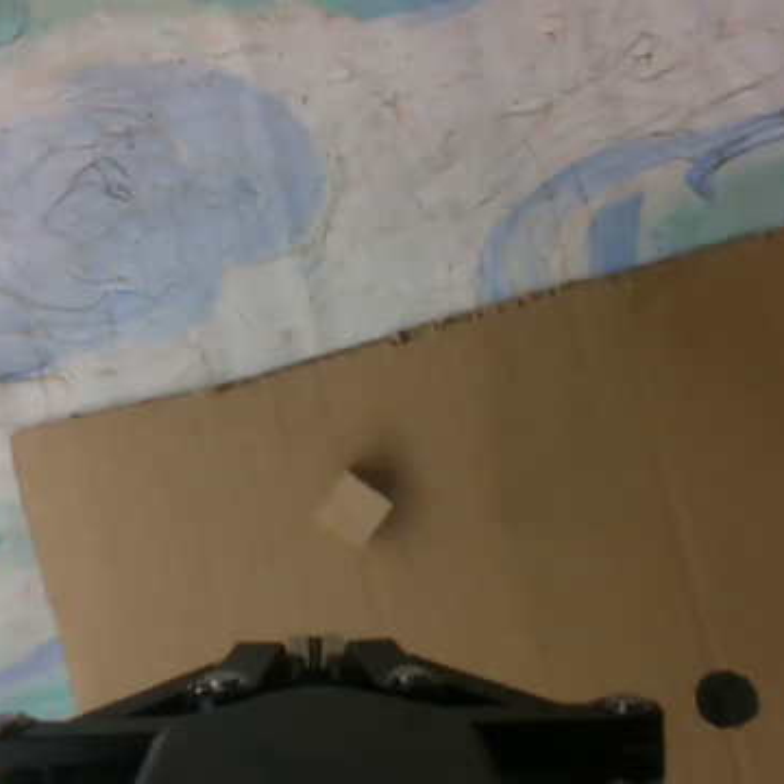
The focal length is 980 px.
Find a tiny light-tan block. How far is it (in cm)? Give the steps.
Pixel: (353, 510)
Edge pixels: (330, 495), (376, 528)
Apparent size = √((376 - 330)² + (528 - 495)²) = 57 px
Real size ≈ 2.0 cm
Distance from the camera = focal length × real size / apparent size = 980 × 2.0 / 57 = 34.4 cm
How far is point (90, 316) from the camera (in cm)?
36.4
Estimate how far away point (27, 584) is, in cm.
36.9
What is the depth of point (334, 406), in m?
0.36
